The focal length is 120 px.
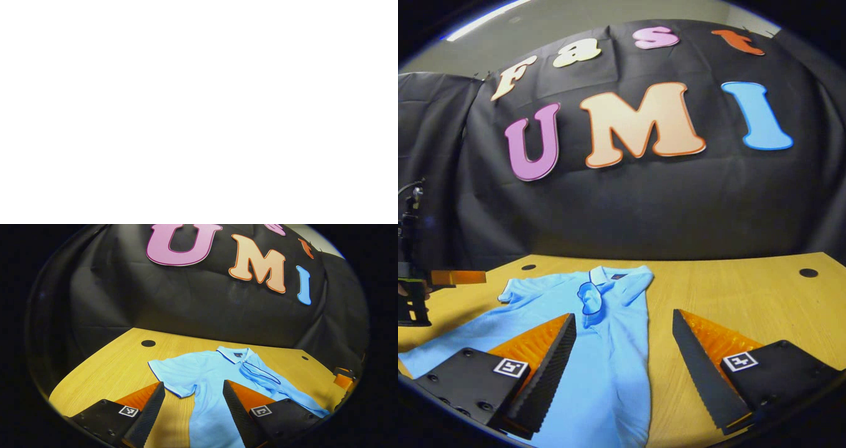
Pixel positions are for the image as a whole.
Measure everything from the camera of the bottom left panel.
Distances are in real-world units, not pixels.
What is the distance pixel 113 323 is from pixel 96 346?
21.4cm

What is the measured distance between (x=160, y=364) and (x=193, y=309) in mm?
288

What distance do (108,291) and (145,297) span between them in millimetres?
208

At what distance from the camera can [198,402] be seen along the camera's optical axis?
19.7 centimetres

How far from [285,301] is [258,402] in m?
0.628

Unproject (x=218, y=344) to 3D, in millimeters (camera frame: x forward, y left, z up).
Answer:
(500, -83, -43)

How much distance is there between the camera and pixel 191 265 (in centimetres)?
39.1

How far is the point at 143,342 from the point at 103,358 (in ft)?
0.563

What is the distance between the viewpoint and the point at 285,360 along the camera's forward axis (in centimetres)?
42.1

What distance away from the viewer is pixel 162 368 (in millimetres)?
278

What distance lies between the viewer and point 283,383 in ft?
0.837

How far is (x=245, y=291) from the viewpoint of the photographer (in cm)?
45.1

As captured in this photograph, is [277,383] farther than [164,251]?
No

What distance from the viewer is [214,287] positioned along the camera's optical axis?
43.8 centimetres

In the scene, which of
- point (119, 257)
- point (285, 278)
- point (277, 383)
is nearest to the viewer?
point (277, 383)

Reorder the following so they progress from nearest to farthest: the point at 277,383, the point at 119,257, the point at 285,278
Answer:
the point at 277,383 < the point at 119,257 < the point at 285,278

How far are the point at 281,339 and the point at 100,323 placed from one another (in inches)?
38.71

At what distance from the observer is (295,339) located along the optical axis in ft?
1.854

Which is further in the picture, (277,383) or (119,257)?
(119,257)

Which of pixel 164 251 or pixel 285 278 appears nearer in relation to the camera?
pixel 164 251

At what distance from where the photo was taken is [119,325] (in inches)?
18.22

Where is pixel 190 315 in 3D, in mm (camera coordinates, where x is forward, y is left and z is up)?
(480, 34, 94)

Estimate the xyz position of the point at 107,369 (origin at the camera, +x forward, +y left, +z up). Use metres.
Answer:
(0.217, 0.228, -0.097)
